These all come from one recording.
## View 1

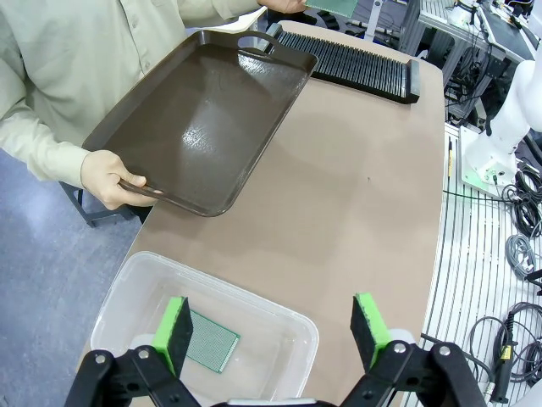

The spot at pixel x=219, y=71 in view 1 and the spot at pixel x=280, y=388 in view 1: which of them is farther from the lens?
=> The spot at pixel x=219, y=71 in view 1
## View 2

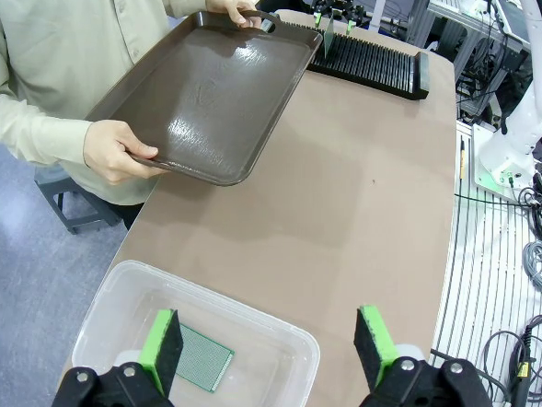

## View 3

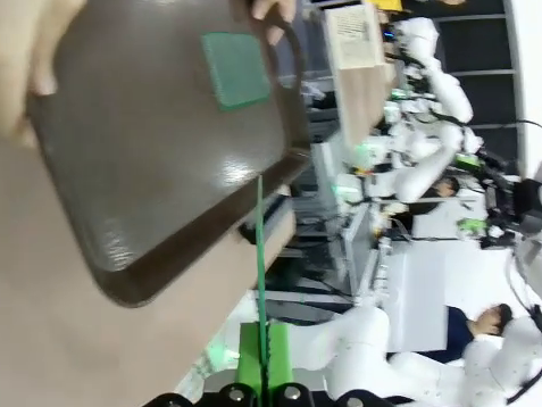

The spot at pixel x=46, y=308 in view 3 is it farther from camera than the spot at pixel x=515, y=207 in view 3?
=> No
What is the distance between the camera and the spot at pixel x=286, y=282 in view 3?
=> 260.4 centimetres
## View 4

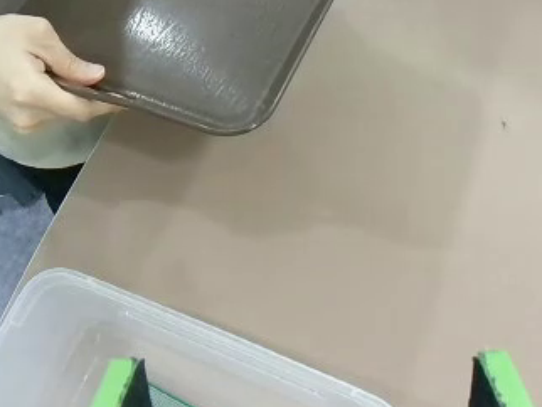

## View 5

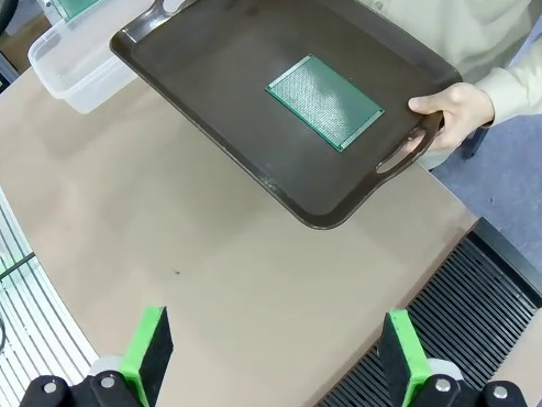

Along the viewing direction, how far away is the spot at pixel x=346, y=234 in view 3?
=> 200.0 centimetres
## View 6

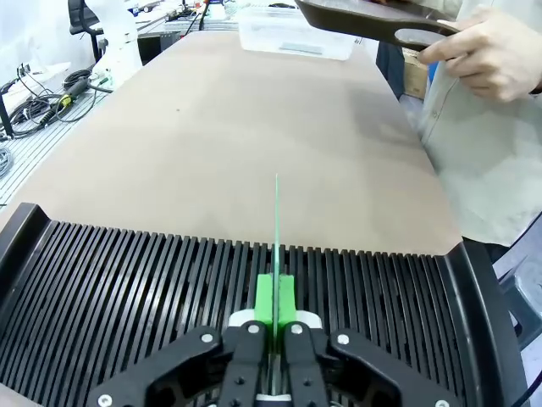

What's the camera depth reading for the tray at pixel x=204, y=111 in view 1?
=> 52.4 centimetres
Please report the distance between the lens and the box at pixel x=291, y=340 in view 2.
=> 45.5 centimetres
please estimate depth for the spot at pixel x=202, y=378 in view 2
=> 47.0 centimetres
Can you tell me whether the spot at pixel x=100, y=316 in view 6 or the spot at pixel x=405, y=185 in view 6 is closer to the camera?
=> The spot at pixel x=100, y=316 in view 6
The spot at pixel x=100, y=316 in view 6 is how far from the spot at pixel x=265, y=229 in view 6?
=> 17.8 centimetres
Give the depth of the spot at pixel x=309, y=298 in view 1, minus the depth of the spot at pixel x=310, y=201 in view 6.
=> 19.8 centimetres
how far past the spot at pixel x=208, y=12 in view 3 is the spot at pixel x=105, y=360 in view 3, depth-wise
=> 9.2 centimetres
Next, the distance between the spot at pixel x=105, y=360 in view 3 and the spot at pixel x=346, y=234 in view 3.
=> 161.9 centimetres
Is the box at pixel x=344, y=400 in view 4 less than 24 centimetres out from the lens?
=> No
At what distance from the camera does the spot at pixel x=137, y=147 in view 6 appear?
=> 40.3 centimetres
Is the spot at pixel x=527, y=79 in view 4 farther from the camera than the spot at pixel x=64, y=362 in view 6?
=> Yes
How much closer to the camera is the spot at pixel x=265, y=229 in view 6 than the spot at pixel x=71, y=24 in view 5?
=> 37.1 centimetres
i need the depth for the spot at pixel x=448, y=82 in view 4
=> 66.2 centimetres
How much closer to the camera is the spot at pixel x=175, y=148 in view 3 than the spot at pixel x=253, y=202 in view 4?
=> 25.7 centimetres
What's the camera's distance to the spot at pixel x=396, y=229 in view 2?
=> 61.1 centimetres
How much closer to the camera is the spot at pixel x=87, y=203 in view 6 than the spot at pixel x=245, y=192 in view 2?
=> 31.7 centimetres
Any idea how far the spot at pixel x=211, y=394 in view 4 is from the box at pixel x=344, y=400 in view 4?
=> 14.1 centimetres
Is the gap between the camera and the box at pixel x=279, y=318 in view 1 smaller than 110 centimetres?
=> Yes
